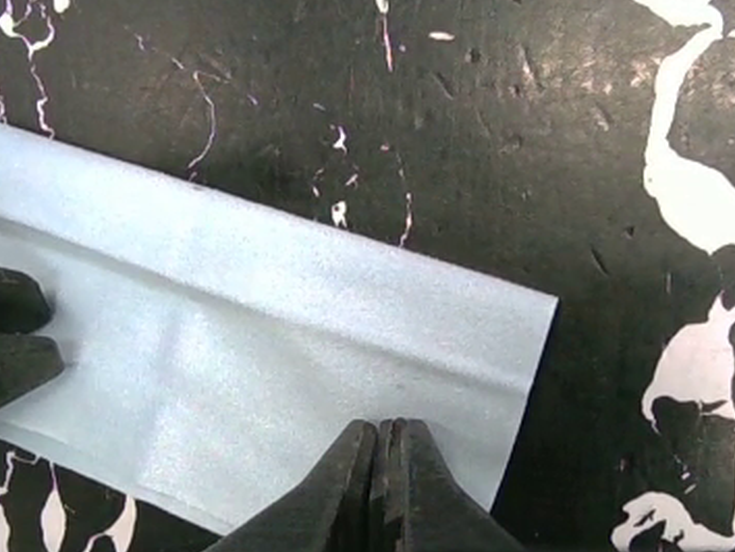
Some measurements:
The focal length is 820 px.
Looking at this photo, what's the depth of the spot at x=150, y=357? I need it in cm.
16.7 centimeters

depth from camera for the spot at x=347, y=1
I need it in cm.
15.1 centimeters

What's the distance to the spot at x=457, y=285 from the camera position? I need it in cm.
14.6 centimeters

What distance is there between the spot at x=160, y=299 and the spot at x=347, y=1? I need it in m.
0.067 meters

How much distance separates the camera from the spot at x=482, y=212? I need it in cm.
14.5 centimeters

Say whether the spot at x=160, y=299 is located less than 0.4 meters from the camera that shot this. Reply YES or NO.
YES

